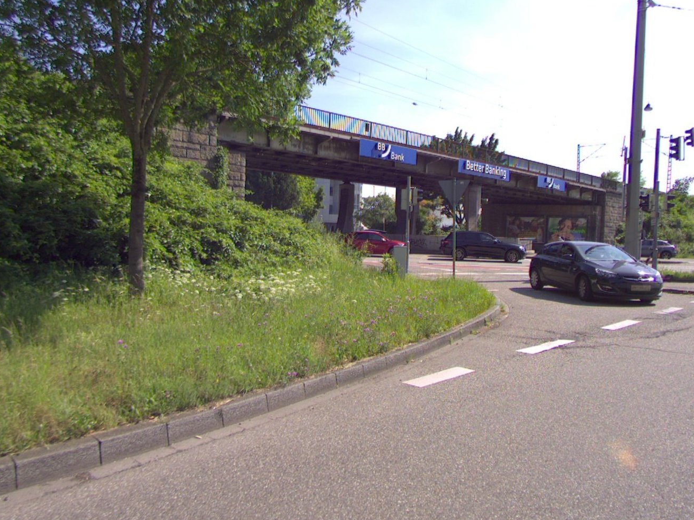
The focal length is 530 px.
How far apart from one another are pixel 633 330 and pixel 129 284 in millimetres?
8434

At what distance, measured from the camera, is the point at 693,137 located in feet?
82.3

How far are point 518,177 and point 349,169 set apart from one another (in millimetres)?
14120

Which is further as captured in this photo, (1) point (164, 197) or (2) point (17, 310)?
(1) point (164, 197)

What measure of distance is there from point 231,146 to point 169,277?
66.2 feet

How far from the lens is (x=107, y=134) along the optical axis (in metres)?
9.53

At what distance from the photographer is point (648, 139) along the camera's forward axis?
69.8ft

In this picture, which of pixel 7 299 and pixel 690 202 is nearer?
pixel 7 299

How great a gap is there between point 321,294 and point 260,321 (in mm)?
2581

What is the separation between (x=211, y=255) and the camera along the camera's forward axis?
1134 centimetres

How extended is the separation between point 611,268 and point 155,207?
35.8 feet

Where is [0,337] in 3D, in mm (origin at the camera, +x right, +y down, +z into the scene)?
(-3730, 808, 5428)

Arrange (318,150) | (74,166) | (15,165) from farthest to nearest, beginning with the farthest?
(318,150) > (74,166) > (15,165)

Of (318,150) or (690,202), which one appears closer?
(318,150)

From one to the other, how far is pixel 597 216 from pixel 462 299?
49.5 metres

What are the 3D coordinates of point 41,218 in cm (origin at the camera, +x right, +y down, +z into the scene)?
(-590, -77, 969)

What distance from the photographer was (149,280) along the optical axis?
9.10 m

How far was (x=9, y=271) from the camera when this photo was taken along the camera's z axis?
7.83m

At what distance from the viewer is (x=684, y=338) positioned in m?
8.67

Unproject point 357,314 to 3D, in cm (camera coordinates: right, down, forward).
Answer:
(13, 75, 764)

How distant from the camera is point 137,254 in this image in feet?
25.2

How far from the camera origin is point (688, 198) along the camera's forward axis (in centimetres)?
6699

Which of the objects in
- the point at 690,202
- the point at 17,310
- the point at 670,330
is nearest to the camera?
the point at 17,310
